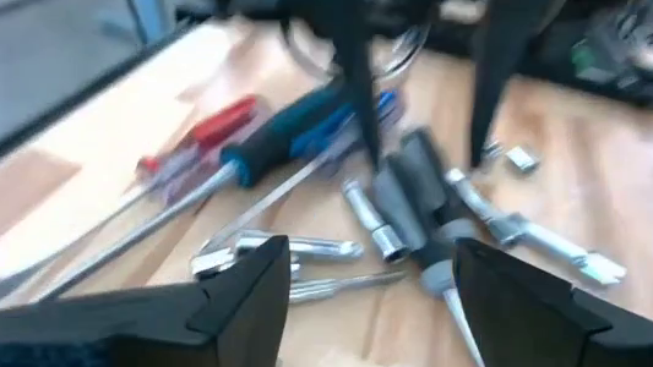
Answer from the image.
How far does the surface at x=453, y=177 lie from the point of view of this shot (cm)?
27.7 cm

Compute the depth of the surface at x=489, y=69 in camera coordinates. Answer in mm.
145 mm

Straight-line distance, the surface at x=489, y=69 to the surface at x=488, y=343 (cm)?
10.0 cm

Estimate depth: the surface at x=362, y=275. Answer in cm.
22.7 cm

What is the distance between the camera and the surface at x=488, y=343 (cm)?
8.6 cm

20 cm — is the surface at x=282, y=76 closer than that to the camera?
Nope

